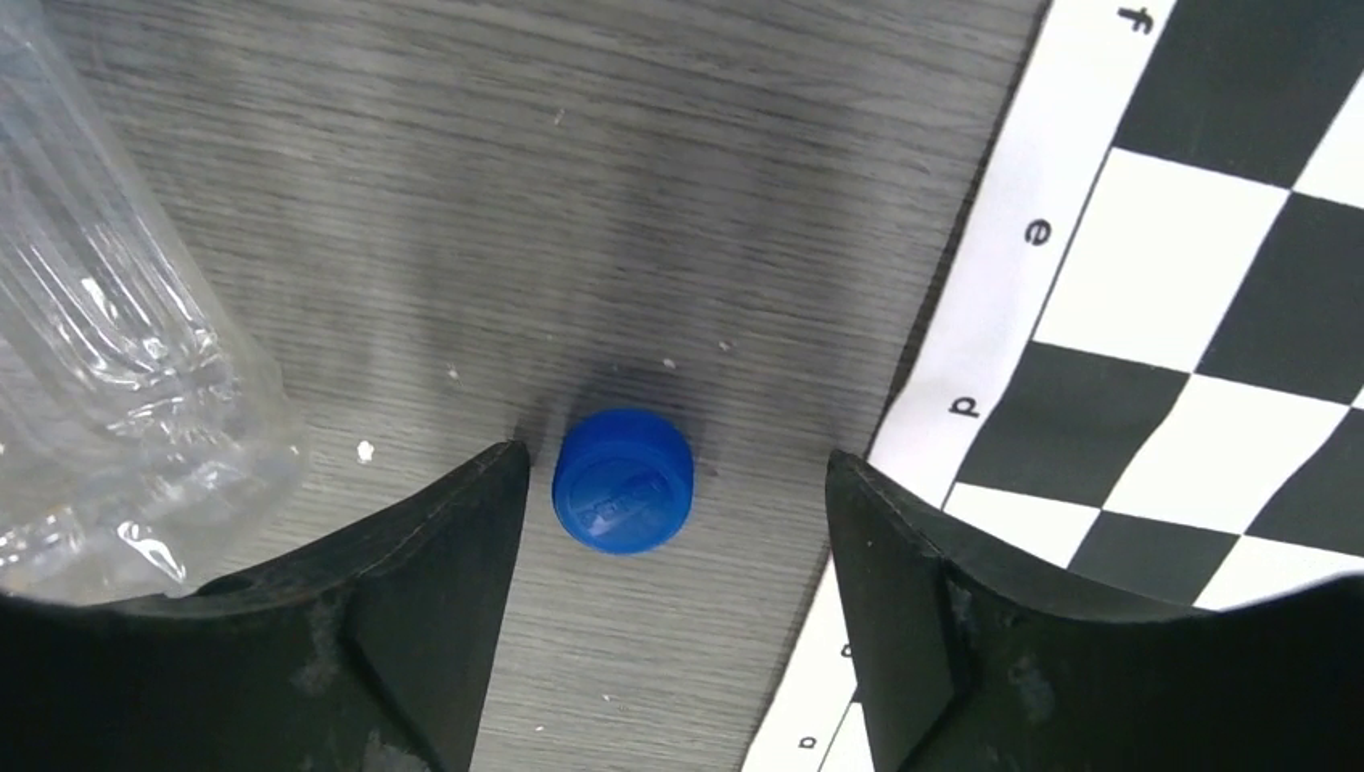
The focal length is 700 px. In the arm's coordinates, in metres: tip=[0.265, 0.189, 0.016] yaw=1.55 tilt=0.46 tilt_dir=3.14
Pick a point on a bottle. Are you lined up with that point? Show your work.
Bottle: pixel (153, 451)
Going straight down, the gripper lands at: (671, 466)
Error right in the picture: about -0.116 m
Error up in the picture: about 0.000 m
Picture right, in the arm's axes = (cos(yaw), sin(yaw)) = (cos(1.55), sin(1.55)) = (0.021, 1.000)
Picture up, in the arm's axes = (-sin(yaw), cos(yaw)) = (-1.000, 0.021)
Move = error right * picture right + error up * picture up = -0.116 * (0.021, 1.000) + 0.000 * (-1.000, 0.021) = (-0.002, -0.116) m
Target = tip + move = (0.265, 0.189) + (-0.002, -0.116) = (0.263, 0.073) m
Distance to move = sqrt((-0.002)^2 + (-0.116)^2) = 0.116 m
Lined up (within 0.02 m)? 0.116 >= 0.02, so no
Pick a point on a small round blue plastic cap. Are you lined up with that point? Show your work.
Small round blue plastic cap: pixel (628, 470)
Going straight down, the gripper lands at: (671, 466)
Error right in the picture: about -0.009 m
Error up in the picture: about 0.004 m
Picture right, in the arm's axes = (cos(yaw), sin(yaw)) = (cos(1.55), sin(1.55)) = (0.021, 1.000)
Picture up, in the arm's axes = (-sin(yaw), cos(yaw)) = (-1.000, 0.021)
Move = error right * picture right + error up * picture up = -0.009 * (0.021, 1.000) + 0.004 * (-1.000, 0.021) = (-0.004, -0.009) m
Target = tip + move = (0.265, 0.189) + (-0.004, -0.009) = (0.261, 0.180) m
Distance to move = sqrt((-0.004)^2 + (-0.009)^2) = 0.010 m
Lined up (within 0.02 m)? 0.010 < 0.02, so yes
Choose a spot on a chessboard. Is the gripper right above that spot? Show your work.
Chessboard: pixel (1125, 418)
Going straight down, the gripper lands at: (671, 466)
Error right in the picture: about 0.097 m
Error up in the picture: about 0.010 m
Picture right, in the arm's axes = (cos(yaw), sin(yaw)) = (cos(1.55), sin(1.55)) = (0.021, 1.000)
Picture up, in the arm's axes = (-sin(yaw), cos(yaw)) = (-1.000, 0.021)
Move = error right * picture right + error up * picture up = 0.097 * (0.021, 1.000) + 0.010 * (-1.000, 0.021) = (-0.008, 0.097) m
Target = tip + move = (0.265, 0.189) + (-0.008, 0.097) = (0.257, 0.286) m
Distance to move = sqrt((-0.008)^2 + 0.097^2) = 0.097 m
Lined up (within 0.02 m)? 0.097 >= 0.02, so no
